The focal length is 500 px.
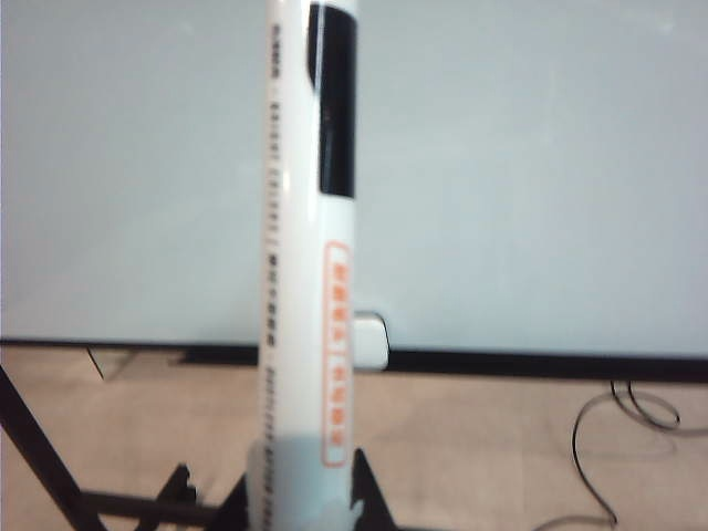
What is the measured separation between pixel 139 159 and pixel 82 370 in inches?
66.49

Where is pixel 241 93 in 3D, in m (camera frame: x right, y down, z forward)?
(-0.109, -0.157, 0.466)

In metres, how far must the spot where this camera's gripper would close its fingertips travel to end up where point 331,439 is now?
0.024

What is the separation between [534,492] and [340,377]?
123.1 centimetres

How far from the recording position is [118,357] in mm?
1953

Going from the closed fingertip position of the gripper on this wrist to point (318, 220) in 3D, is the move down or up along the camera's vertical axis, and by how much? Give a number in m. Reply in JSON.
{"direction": "up", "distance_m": 0.044}

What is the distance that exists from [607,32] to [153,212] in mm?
468

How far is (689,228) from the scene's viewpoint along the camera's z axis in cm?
42.3

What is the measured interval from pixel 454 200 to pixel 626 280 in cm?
17.1

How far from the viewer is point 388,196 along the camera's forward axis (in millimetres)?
477

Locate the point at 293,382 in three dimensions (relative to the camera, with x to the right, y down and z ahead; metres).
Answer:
(-0.010, 0.017, 0.074)

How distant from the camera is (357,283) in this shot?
534mm

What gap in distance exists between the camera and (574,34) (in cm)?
37.6

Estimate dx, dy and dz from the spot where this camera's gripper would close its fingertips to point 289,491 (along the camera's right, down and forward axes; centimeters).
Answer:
(-0.1, -0.4, -2.3)

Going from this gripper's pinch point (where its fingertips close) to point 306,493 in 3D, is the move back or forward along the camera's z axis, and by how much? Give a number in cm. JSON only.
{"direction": "back", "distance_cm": 2.3}

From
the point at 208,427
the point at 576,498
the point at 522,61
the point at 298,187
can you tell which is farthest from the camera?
the point at 208,427

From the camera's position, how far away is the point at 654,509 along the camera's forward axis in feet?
3.430

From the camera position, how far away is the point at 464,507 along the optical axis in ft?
3.722

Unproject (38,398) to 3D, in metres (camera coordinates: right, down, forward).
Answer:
(-1.153, 0.483, 1.807)

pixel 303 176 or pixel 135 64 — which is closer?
pixel 303 176

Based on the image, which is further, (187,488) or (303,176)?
(187,488)

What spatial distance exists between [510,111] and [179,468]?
1207 millimetres

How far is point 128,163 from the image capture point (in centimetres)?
53.7

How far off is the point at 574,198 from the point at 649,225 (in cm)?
6.6

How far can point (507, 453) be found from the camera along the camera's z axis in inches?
48.82

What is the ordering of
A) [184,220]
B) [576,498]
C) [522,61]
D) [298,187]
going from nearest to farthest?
[298,187]
[522,61]
[184,220]
[576,498]

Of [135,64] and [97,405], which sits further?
[97,405]
